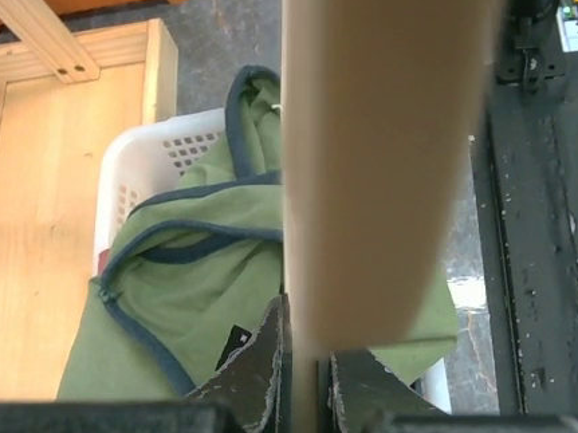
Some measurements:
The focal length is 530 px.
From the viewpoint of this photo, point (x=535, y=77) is 53.6 cm away.
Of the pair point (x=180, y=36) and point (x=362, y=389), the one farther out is point (x=180, y=36).
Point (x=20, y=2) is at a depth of 53.8 cm.
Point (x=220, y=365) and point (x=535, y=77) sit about 44.7 cm from each other.
